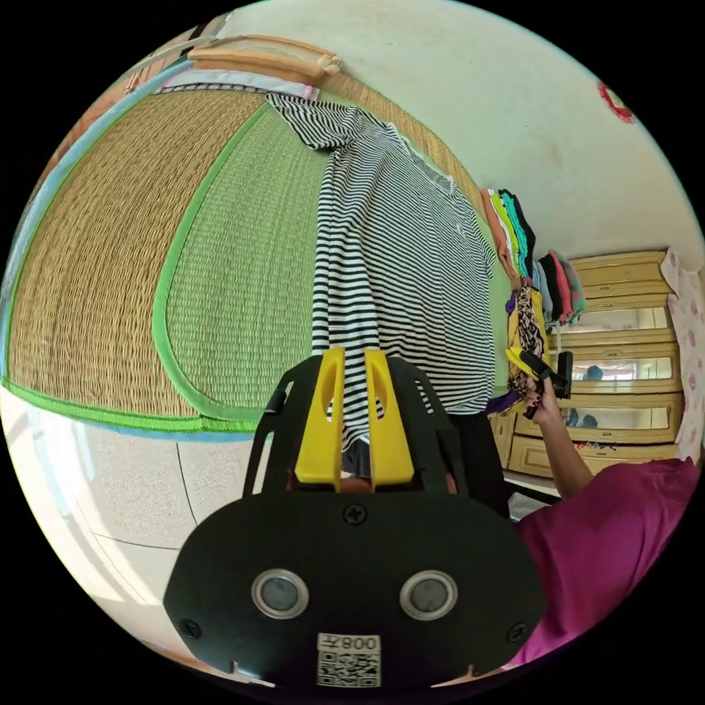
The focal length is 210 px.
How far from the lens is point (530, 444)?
3.641 feet

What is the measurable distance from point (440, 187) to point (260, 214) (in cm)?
51.5

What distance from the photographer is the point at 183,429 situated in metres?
0.137

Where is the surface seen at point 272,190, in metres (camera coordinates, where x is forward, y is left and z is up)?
(0.187, 0.101, 0.202)

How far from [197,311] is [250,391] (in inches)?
3.41

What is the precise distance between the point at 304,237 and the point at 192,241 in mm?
123

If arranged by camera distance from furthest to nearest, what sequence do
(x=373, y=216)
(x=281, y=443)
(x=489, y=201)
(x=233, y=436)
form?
1. (x=489, y=201)
2. (x=373, y=216)
3. (x=233, y=436)
4. (x=281, y=443)

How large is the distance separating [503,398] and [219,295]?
3.235ft

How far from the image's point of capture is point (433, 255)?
1.147ft

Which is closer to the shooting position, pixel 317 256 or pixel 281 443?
pixel 281 443

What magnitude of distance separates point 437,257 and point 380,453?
399 millimetres

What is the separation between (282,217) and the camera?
0.637ft

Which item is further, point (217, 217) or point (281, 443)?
point (217, 217)

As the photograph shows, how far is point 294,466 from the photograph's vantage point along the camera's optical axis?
63 mm

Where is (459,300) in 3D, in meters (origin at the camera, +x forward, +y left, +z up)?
(0.400, -0.221, 0.124)

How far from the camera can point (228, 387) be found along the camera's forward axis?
15.9 cm

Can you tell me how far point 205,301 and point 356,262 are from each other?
0.165 metres

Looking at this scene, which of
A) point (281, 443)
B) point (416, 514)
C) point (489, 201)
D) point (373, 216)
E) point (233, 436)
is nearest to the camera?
point (416, 514)

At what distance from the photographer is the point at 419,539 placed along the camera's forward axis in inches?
1.58

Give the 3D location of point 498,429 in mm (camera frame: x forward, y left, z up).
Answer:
(1366, -1145, -575)

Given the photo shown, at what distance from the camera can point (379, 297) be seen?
0.259 meters

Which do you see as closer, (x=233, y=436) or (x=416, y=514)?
(x=416, y=514)

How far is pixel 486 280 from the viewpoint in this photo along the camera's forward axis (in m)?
0.516
